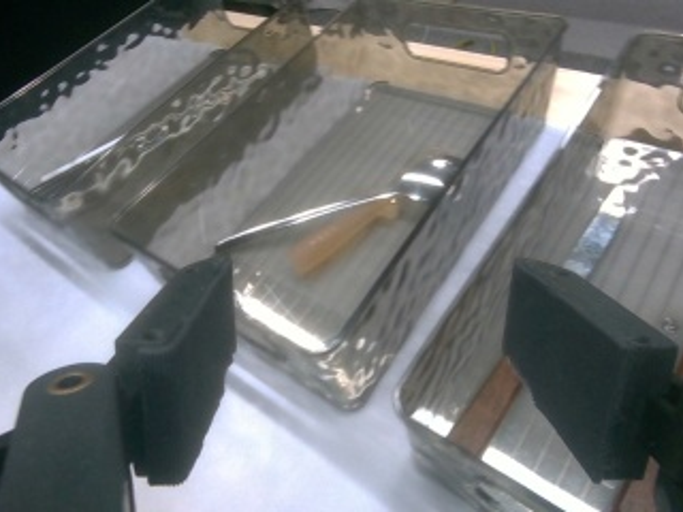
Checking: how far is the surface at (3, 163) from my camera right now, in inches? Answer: 14.0 in
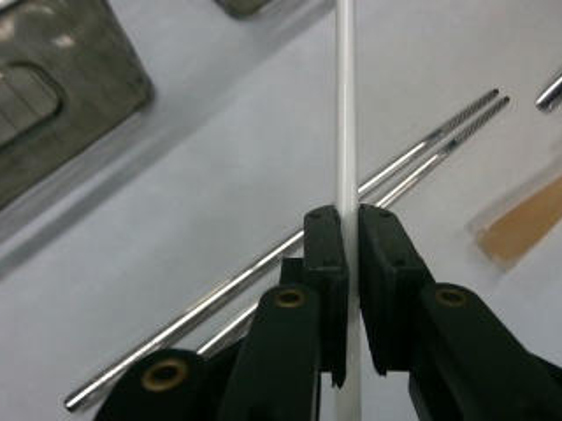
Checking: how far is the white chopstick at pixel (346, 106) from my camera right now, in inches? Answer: 3.8 in
